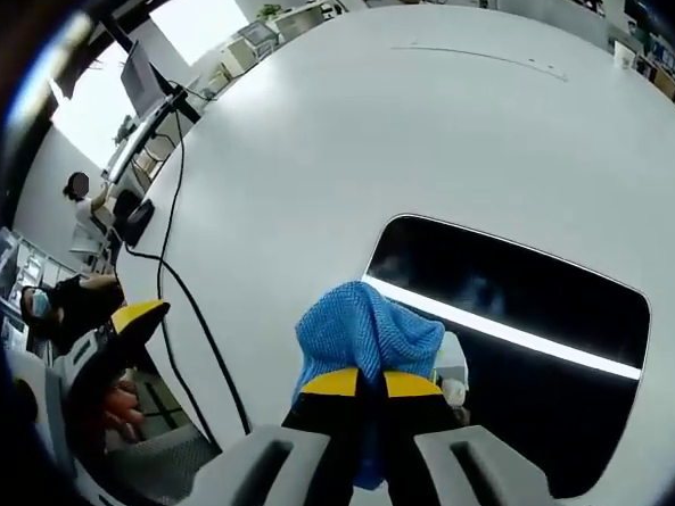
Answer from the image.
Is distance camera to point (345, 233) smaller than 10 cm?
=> No
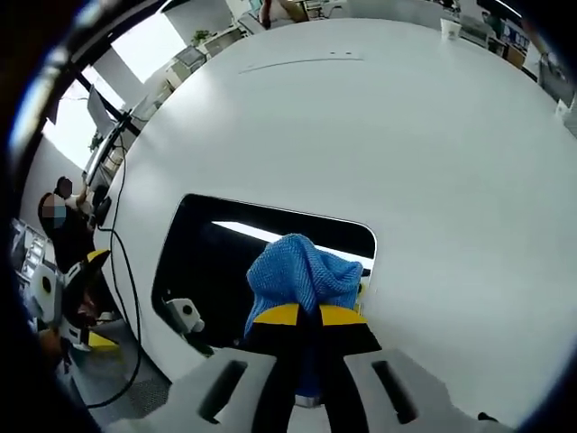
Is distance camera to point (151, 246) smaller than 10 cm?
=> No
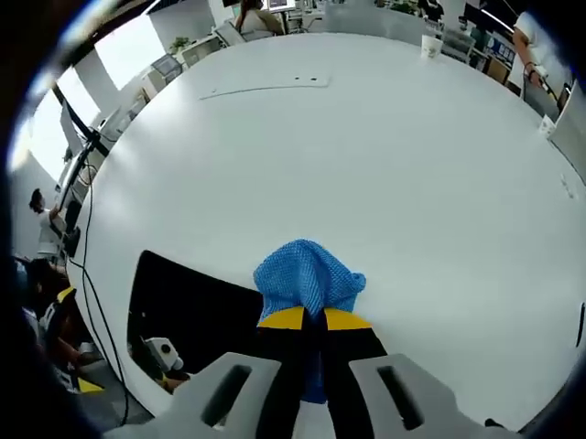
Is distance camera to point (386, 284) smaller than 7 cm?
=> No
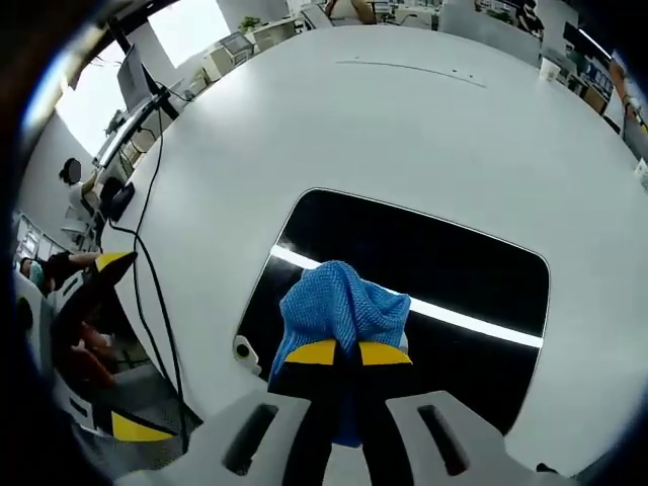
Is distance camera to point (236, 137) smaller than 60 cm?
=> Yes
